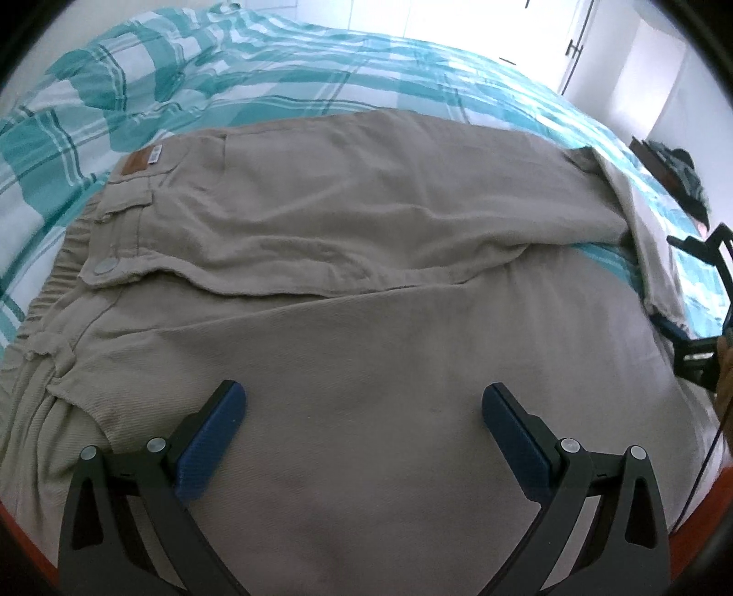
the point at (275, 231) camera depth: 14 cm
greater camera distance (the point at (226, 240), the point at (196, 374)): the point at (226, 240)
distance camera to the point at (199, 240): 13 cm
